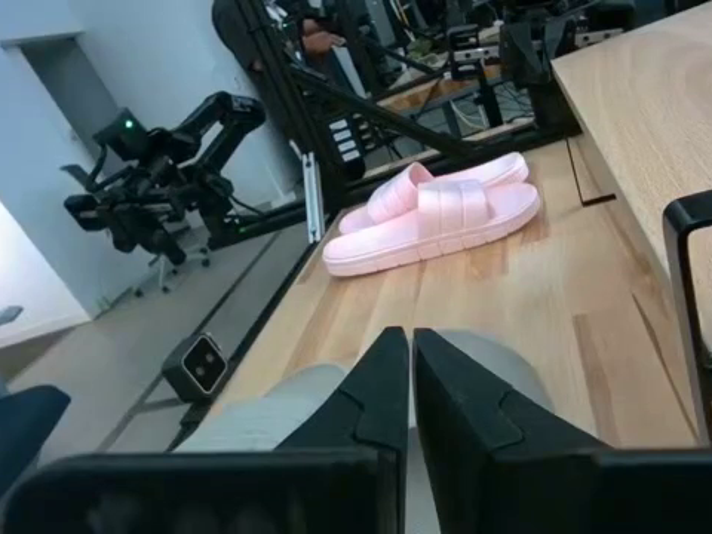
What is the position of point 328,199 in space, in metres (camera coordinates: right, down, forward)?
(-0.045, -0.113, 0.813)

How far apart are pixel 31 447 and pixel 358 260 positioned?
1313 millimetres

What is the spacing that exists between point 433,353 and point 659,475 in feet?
0.182

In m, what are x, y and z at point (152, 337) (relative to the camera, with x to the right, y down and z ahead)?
(-1.260, 0.436, 3.040)

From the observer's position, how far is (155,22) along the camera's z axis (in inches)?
148.97

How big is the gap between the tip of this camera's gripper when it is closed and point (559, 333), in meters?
0.269

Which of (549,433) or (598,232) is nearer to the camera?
(549,433)

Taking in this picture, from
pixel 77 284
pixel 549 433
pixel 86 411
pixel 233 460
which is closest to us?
pixel 233 460

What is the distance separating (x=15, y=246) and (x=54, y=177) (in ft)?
2.014

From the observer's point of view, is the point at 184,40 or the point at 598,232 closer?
the point at 598,232

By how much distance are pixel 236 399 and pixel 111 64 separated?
439.5 centimetres

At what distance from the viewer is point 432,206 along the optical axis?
50.5cm

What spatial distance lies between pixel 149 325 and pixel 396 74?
7.484ft

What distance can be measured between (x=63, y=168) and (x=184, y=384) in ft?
12.665

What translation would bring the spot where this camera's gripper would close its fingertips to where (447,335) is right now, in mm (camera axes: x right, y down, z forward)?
(53, 33, 247)

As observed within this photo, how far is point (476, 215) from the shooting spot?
49.7 cm

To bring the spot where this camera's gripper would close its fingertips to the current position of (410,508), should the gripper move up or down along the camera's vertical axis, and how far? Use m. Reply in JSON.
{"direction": "down", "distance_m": 0.114}

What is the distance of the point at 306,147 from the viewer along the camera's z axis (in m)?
0.780

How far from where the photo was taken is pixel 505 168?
22.85 inches

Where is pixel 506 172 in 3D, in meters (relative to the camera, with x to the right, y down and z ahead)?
(0.180, -0.113, 0.571)

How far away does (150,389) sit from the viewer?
8.002ft

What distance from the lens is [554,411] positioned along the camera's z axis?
0.284m

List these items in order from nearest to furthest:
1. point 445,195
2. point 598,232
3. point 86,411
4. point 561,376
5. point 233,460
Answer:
point 233,460 → point 561,376 → point 598,232 → point 445,195 → point 86,411

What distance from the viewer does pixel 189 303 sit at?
130.39 inches

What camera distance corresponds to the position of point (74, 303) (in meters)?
3.685

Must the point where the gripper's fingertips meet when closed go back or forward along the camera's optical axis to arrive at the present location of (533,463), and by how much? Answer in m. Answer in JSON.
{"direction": "back", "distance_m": 0.065}
